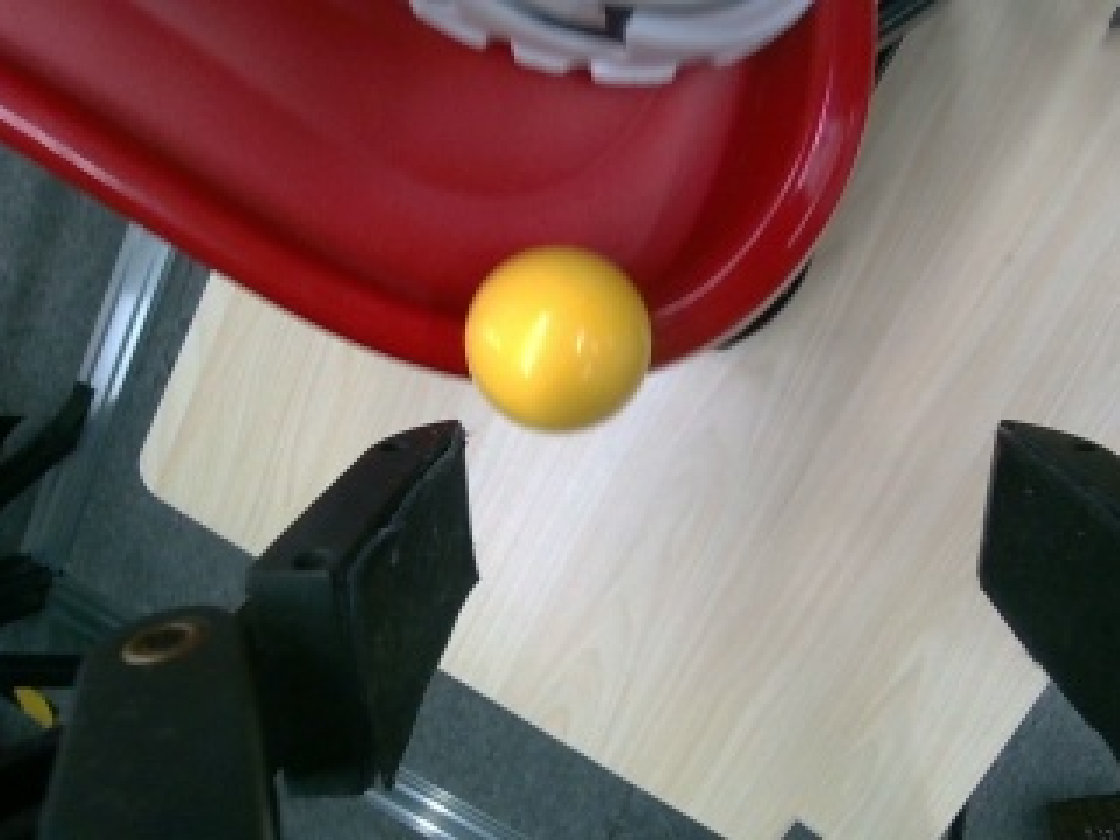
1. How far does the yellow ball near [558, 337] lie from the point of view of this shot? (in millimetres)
116 mm
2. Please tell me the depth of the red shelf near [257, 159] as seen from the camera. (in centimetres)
13.2 cm
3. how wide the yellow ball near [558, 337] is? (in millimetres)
29 mm
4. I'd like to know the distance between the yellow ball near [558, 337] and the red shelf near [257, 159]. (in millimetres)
66 mm
